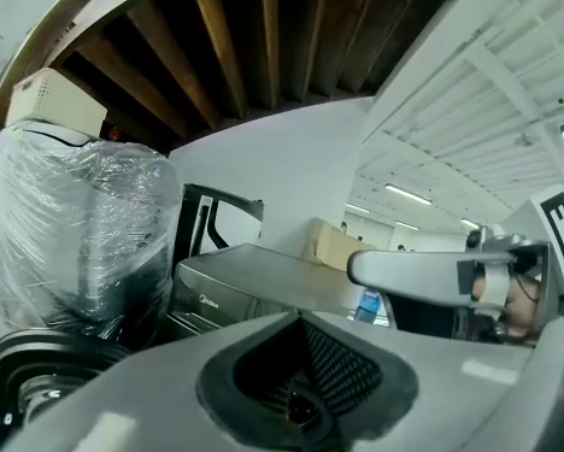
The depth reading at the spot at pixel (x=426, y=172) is 243.3 cm.
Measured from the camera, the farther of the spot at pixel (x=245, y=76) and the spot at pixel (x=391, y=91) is the spot at pixel (x=391, y=91).
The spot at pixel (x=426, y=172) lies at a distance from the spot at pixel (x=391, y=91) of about 190.7 cm.
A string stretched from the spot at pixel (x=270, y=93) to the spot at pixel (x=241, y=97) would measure 21.8 cm.
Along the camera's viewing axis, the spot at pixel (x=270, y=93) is 116.6 cm out.
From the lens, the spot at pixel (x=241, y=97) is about 118.7 cm away.
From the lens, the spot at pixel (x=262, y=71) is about 95.4 cm away.
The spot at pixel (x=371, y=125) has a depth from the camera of 178.4 cm.
